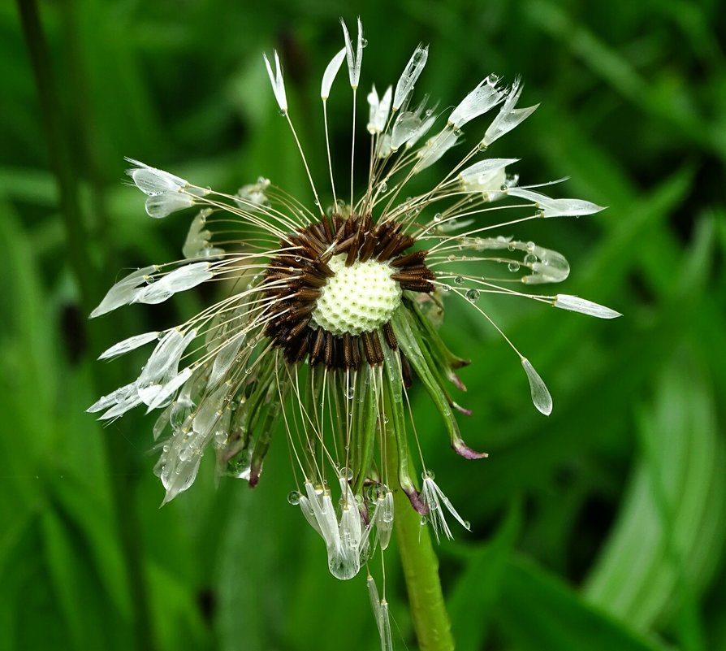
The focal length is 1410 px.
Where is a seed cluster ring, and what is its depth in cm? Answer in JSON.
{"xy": [317, 271], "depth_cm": 9.2}
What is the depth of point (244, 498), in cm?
13.7
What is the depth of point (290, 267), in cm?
9.3
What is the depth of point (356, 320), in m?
0.089
